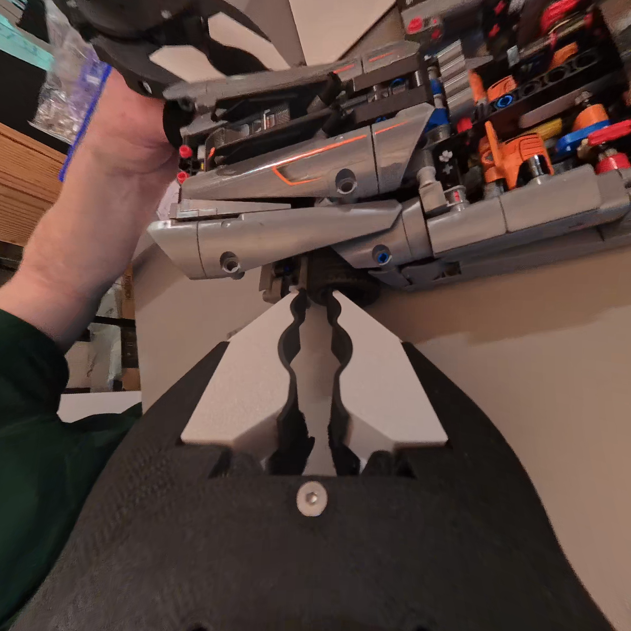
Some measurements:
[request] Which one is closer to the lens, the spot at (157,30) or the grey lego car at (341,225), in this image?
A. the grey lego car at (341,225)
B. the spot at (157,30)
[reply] A. the grey lego car at (341,225)
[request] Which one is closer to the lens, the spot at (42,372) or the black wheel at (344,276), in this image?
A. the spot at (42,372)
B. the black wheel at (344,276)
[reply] B. the black wheel at (344,276)
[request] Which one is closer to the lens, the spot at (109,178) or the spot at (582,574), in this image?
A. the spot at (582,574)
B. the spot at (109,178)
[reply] A. the spot at (582,574)
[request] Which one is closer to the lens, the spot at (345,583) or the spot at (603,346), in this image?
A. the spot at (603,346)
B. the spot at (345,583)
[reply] B. the spot at (345,583)
